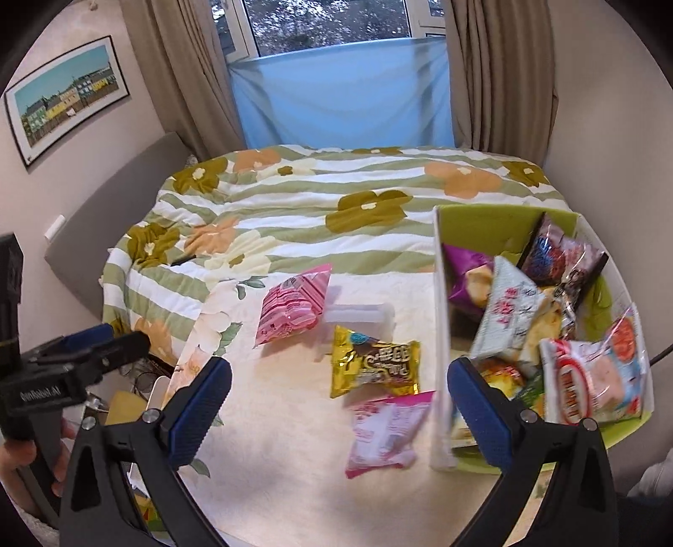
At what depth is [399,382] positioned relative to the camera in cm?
26.4

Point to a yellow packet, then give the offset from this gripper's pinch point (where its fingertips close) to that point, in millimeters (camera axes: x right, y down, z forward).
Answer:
[374,364], offset (38, 45, 139)

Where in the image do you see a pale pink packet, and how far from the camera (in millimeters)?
[385, 434], 221 millimeters

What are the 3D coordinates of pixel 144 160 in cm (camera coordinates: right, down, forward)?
(-106.1, -70.4, 98.5)

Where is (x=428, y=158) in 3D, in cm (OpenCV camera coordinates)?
(37.1, -53.3, 91.9)

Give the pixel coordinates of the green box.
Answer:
[442, 337]

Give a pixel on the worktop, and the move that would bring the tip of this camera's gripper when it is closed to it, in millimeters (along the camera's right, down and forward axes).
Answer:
(295, 484), offset (-53, 195, 109)

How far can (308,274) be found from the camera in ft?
1.163

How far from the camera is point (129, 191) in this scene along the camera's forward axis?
2.977 feet

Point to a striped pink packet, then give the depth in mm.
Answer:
(292, 309), 316 mm

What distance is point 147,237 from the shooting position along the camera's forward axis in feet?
2.808

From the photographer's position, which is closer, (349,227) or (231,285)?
(231,285)

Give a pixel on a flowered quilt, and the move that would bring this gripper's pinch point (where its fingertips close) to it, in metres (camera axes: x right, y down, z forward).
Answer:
[337, 202], offset (-0.006, -0.336, 0.738)

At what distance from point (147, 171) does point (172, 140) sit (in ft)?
1.029

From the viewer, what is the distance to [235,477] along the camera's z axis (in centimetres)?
24.8

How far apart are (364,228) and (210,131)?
1.190 metres

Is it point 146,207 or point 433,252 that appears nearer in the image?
point 433,252

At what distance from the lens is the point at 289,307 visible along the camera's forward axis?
1.058 ft

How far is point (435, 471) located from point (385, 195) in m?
0.800

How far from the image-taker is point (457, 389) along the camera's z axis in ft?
0.322

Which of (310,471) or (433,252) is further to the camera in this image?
(433,252)

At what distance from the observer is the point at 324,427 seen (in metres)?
0.281

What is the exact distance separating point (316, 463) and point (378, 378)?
0.427 ft
